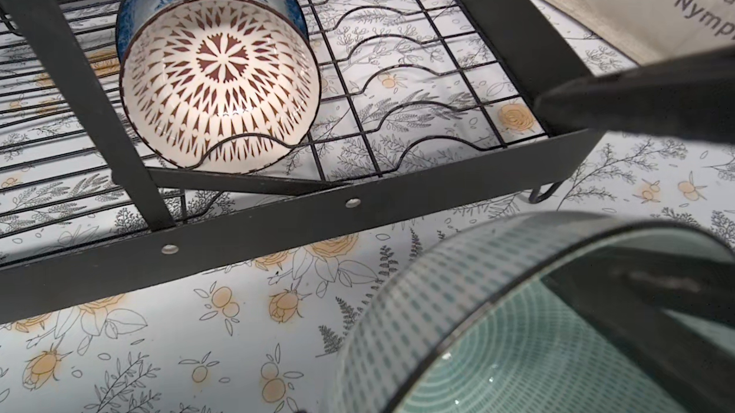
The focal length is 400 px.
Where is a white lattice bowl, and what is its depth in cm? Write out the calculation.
Pixel: (218, 80)
Opposite edges: (159, 11), (280, 158)
Size in pixels = sqrt((280 - 159)**2 + (158 - 11)**2) = 190 px
Physical size ~ 10.9 cm
Distance = focal length * physical size / size in pixels = 400 * 10.9 / 190 = 22.9 cm
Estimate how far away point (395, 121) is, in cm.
30.4
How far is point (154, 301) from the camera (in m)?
0.243
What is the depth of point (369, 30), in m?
0.348
